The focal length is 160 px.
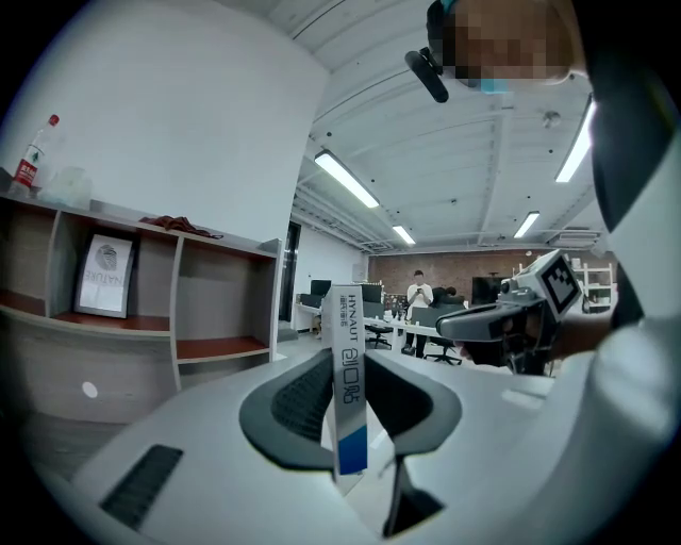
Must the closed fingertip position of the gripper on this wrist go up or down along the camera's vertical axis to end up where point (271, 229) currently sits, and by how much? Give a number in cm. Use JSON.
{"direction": "up", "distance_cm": 21.8}

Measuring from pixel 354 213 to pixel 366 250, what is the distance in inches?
82.58

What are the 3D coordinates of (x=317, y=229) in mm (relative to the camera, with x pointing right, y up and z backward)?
(-703, 1208, -4398)

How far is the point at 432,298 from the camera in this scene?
2.61 metres

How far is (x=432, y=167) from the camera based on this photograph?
1833 mm

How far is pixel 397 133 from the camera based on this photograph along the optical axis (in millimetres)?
1426

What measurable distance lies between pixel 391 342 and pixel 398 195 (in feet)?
9.83

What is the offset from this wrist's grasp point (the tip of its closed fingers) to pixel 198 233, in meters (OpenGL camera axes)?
(-0.383, 0.154, -0.220)

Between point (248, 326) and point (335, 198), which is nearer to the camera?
point (248, 326)

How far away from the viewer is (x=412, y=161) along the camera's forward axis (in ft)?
5.94

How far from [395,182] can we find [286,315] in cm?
363.0

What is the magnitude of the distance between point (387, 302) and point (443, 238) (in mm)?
3169

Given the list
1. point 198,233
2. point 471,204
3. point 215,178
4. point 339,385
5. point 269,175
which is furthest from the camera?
point 471,204

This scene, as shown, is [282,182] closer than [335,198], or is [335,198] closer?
[282,182]

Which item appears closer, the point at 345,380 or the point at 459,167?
the point at 345,380

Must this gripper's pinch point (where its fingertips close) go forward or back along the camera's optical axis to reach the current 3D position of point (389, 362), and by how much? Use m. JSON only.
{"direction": "back", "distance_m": 0.028}

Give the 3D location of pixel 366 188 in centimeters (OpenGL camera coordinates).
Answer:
(31.6, 110.6, -197.9)

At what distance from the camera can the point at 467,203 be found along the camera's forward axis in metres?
2.43

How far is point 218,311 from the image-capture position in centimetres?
42.7

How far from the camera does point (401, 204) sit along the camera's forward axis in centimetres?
298.1

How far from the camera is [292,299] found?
376.0 centimetres

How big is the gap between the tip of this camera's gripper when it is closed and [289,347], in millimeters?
3219

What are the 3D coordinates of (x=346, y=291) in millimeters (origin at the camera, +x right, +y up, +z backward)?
(2, -12, -103)

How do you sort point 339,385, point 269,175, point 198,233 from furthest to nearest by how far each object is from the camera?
1. point 269,175
2. point 198,233
3. point 339,385

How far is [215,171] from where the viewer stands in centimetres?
39.1

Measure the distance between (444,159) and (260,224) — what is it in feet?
7.64

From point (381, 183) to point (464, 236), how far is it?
125.26 inches
